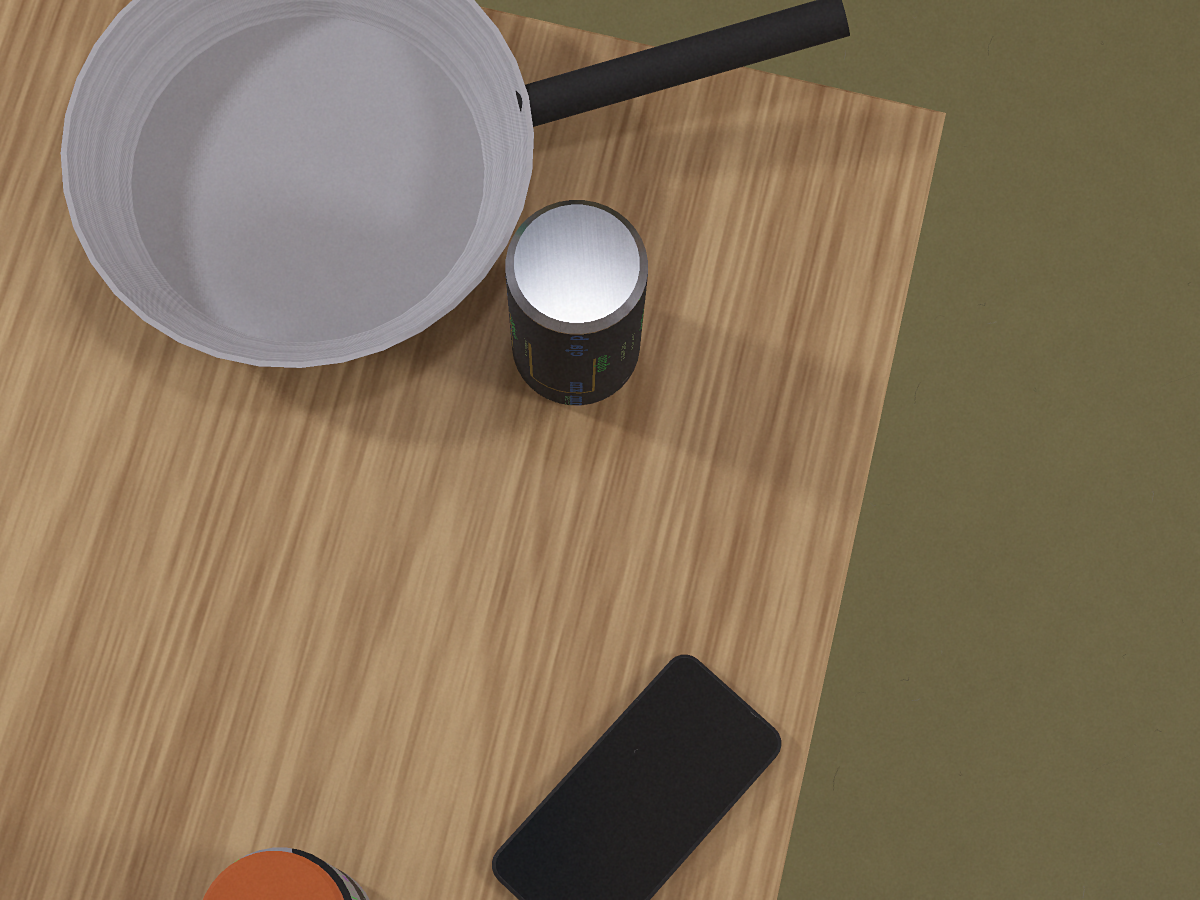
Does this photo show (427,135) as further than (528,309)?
Yes

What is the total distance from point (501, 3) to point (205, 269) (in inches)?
45.84

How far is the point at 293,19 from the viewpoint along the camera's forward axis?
3.531 ft

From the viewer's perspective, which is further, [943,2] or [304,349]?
[943,2]

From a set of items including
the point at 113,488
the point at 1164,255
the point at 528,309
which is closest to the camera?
the point at 528,309

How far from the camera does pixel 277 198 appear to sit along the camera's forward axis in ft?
3.439

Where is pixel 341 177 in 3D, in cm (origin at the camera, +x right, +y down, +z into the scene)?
(-13.7, -14.4, 105.2)

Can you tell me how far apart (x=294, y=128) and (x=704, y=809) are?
417mm

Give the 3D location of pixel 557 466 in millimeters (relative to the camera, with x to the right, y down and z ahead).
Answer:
(-22, 8, 1016)

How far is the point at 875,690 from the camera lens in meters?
1.940

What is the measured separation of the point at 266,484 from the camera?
1011 mm

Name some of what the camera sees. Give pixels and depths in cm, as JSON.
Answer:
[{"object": "can", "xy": [576, 301], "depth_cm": 91.0}, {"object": "phone", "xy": [641, 793], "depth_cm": 96.4}]

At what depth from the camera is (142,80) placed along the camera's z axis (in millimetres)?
1052

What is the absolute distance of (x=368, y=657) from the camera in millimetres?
988

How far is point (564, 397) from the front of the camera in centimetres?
100.8

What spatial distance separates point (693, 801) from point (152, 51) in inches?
18.94

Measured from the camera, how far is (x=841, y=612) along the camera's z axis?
1960 mm

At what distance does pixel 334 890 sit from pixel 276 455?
0.857ft
